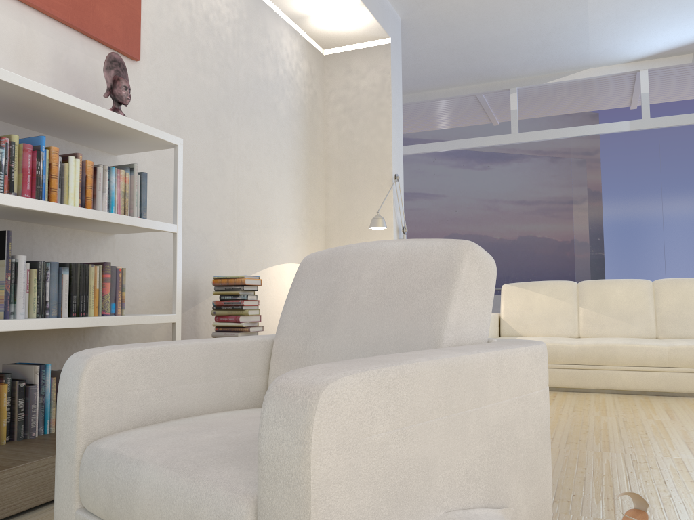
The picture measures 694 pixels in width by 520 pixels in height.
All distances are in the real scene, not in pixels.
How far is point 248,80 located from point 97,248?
2.09 meters

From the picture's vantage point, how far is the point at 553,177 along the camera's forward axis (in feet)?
45.5

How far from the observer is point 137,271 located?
3.49m

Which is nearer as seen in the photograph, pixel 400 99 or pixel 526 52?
pixel 400 99

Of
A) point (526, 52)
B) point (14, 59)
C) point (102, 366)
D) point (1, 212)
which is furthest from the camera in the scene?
point (526, 52)

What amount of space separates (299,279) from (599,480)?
141 cm

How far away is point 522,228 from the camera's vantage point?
44.3 feet

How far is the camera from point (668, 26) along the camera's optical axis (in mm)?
6393

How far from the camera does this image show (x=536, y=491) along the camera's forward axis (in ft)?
4.62

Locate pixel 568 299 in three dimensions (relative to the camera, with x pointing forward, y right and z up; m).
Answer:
(5.10, 1.88, -0.34)

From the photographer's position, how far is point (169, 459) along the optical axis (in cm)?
118

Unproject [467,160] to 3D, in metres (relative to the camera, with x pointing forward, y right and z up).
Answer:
(13.21, 2.66, 2.20)

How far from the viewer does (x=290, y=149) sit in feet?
17.5

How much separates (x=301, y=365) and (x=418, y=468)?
2.25ft

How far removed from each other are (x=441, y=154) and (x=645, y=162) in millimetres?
6091

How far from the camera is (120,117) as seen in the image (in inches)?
109

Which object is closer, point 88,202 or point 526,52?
point 88,202

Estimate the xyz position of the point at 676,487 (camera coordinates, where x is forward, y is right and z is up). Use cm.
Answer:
(219, 120, -83)

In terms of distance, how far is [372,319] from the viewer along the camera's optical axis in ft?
5.17

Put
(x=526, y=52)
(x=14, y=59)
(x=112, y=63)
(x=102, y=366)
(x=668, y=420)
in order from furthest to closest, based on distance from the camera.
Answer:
(x=526, y=52)
(x=668, y=420)
(x=112, y=63)
(x=14, y=59)
(x=102, y=366)

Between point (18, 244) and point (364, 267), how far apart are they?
1.91 m

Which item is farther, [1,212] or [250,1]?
[250,1]

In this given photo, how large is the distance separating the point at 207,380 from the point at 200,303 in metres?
2.44
